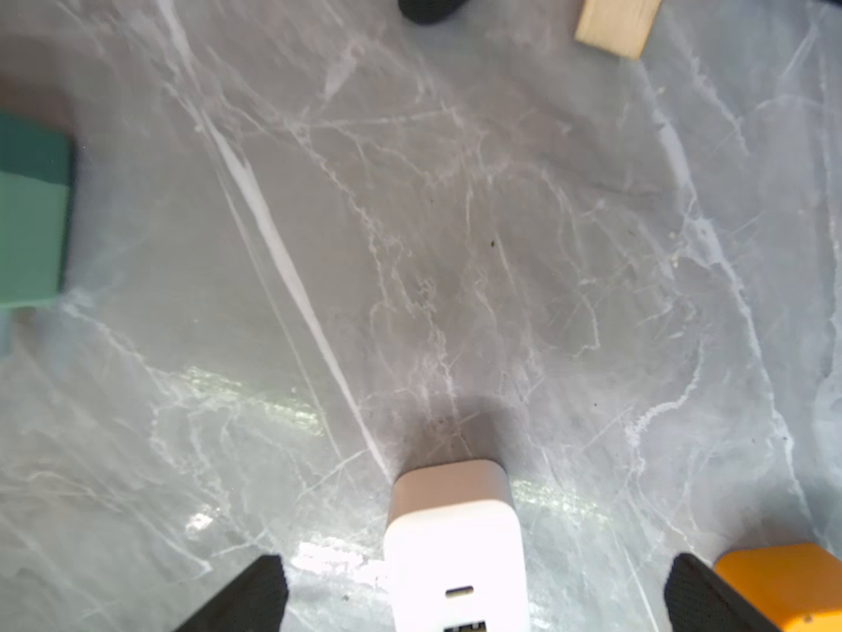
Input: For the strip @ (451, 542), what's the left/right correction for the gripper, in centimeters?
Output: Left 0.8 centimeters
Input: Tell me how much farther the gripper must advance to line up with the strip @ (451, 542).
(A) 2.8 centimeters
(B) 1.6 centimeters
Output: B
